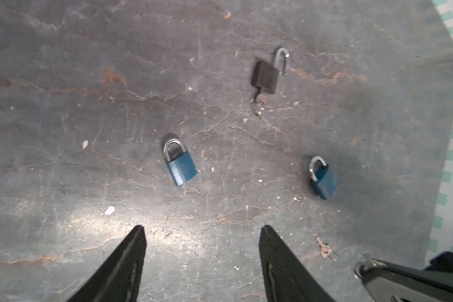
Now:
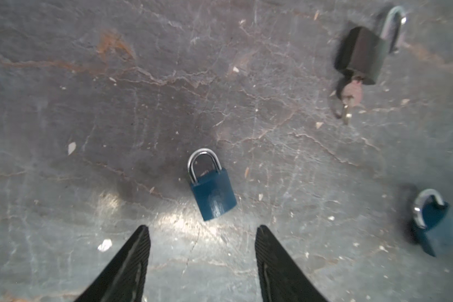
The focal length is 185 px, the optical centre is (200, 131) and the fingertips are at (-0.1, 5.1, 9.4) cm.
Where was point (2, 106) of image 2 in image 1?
[38, 119]
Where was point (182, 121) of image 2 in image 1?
[158, 122]
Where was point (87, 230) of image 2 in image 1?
[97, 201]
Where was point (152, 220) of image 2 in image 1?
[141, 190]
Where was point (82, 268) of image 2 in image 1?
[94, 229]
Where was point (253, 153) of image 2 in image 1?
[206, 141]
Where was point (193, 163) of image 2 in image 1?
[167, 148]
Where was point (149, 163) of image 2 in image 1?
[137, 151]
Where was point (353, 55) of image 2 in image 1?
[258, 78]
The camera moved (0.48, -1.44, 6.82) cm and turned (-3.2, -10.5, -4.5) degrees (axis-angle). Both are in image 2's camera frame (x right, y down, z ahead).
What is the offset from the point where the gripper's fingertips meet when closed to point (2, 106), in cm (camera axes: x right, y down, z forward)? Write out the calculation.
In image 1: (38, 119)
Lens distortion: small
With the camera's turn undone = (38, 119) rotated by (3.2, 10.5, 4.5) degrees = (91, 101)
Disparity in x = 91 - 2 = 89 px
Pixels from centre = 91 - 200 = -109 px
Depth = (focal length * move right - pixels from centre * move ahead) / disparity = (185 * 0.48 - (-109) * 6.82) / 89 = (88.8 - (-743.38)) / 89 = 832.18 / 89 = 9.4 cm
Right of the camera = (x - centre x) * depth / focal length = (2 - 200) * 9.4 / 185 = -10.1 cm
Down from the camera = (y - centre y) * depth / focal length = (106 - 131) * 9.4 / 185 = -1.3 cm
From the fingertips = (right, down, depth) - fingertips = (-10.1, -1.3, 9.4) - (-0.1, 5.1, 9.4) = (-10.0, -6.4, 0.0) cm
Would the fingertips close on that exact spot? no
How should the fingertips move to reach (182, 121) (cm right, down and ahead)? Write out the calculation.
In image 1: (158, 122)
Lens distortion: small
With the camera's turn undone = (158, 122) rotated by (3.2, 10.5, 4.5) degrees = (194, 110)
Disparity in x = 194 - 182 = 12 px
Pixels from centre = 194 - 200 = -6 px
Depth = (focal length * move right - pixels from centre * move ahead) / disparity = (185 * 0.48 - (-6) * 6.82) / 12 = (88.8 - (-40.92)) / 12 = 129.72 / 12 = 10.8 cm
Right of the camera = (x - centre x) * depth / focal length = (182 - 200) * 10.8 / 185 = -1.1 cm
Down from the camera = (y - centre y) * depth / focal length = (121 - 131) * 10.8 / 185 = -0.6 cm
From the fingertips = (right, down, depth) - fingertips = (-1.1, -0.6, 10.8) - (-0.1, 5.1, 9.4) = (-1.0, -5.7, 1.4) cm
Would the fingertips close on that exact spot? no
